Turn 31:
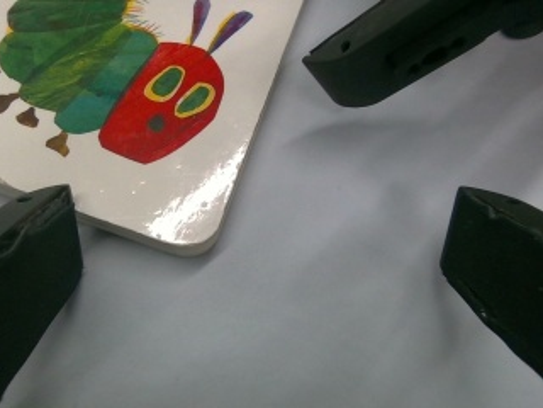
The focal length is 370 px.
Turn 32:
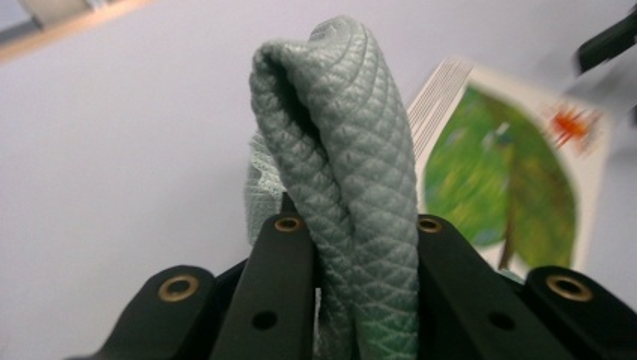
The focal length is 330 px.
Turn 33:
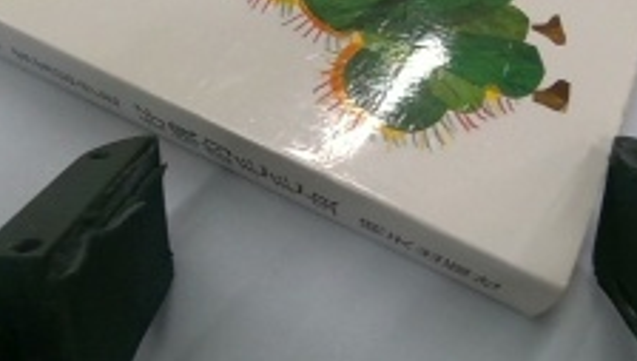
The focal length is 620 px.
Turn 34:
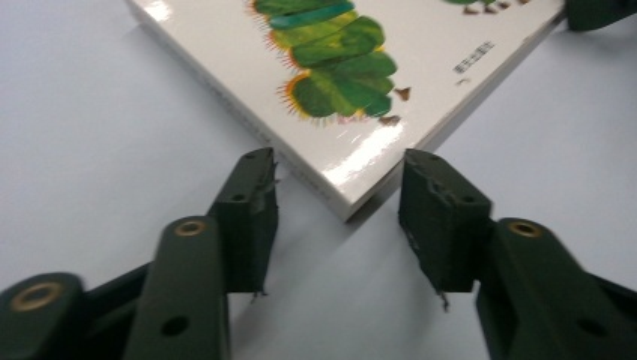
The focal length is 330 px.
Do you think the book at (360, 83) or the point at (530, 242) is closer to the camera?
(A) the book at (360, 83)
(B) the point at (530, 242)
B
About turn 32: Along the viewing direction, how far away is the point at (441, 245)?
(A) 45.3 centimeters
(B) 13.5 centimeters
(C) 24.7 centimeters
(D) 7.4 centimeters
D
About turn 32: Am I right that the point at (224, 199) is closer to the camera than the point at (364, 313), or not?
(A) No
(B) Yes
A
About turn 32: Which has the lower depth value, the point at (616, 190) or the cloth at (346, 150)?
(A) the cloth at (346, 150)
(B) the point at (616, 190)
A
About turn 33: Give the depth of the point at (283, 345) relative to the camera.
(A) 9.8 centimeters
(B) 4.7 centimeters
A
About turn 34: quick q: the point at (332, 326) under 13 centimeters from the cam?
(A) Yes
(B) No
A
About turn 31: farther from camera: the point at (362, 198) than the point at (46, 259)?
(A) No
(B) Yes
B
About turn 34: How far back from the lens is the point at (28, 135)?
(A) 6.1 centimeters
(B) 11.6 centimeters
B
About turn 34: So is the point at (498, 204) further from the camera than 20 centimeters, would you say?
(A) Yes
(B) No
B
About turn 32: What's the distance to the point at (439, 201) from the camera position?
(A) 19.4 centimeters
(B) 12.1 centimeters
A
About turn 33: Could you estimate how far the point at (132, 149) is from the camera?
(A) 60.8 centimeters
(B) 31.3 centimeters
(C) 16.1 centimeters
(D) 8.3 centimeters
D
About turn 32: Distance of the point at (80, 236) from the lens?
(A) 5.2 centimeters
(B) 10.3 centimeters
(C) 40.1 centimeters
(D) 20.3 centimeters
D
